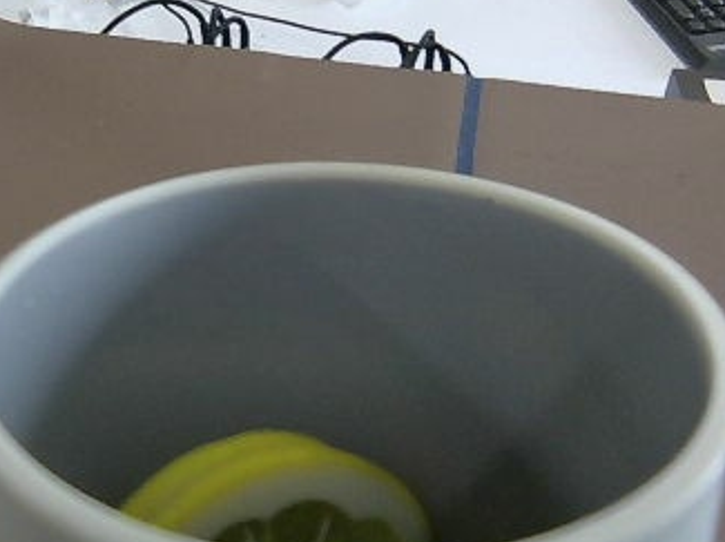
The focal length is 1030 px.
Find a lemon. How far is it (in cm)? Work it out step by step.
Location: (268, 491)
Edges: (152, 476), (422, 509)
Size in the image = sqrt((422 - 152)^2 + (509 - 476)^2) = 272 px
Physical size: about 5.1 cm
Depth = focal length * physical size / size in the image = 1030 * 5.1 / 272 = 19.3 cm
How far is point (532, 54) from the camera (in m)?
0.892
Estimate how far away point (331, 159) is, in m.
0.622
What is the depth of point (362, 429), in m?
0.201
